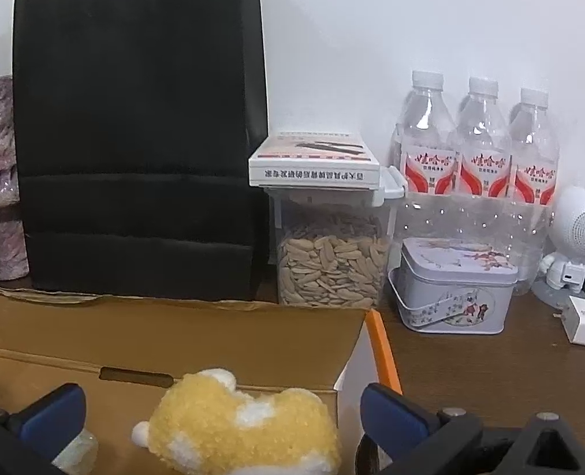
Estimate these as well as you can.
Question: Need the closer of point column 286, row 459 and the tin @ column 454, row 285 to the camera.
Answer: Point column 286, row 459

Question: Along the viewing direction, how far away is the seed jar @ column 333, row 254?
Answer: 37.5 cm

Question: Which of point column 462, row 381 and point column 402, row 320 is at the front, depth-wise?
Answer: Point column 462, row 381

Question: Distance from the seed jar @ column 333, row 254 to the tin @ column 454, row 285?
Answer: 11.1 cm

Question: What's the z-distance of point column 60, row 53 from the camera?
Answer: 34.6 cm

